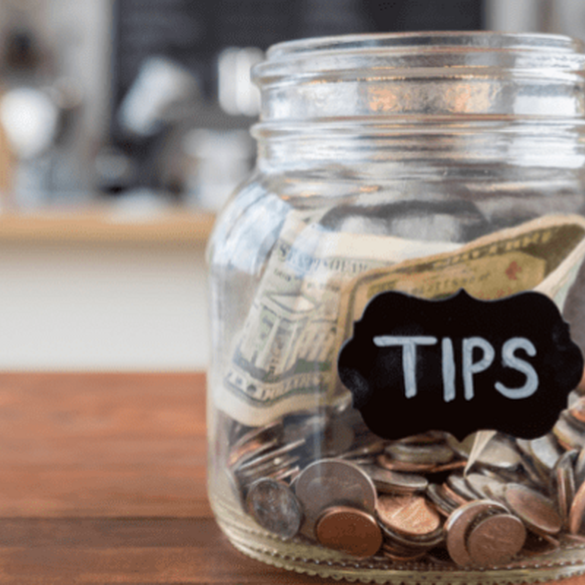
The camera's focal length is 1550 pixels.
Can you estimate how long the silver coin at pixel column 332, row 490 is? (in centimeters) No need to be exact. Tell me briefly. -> It comes to about 2 centimeters.
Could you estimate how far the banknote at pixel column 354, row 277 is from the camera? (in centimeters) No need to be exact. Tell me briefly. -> It's 41 centimeters away.
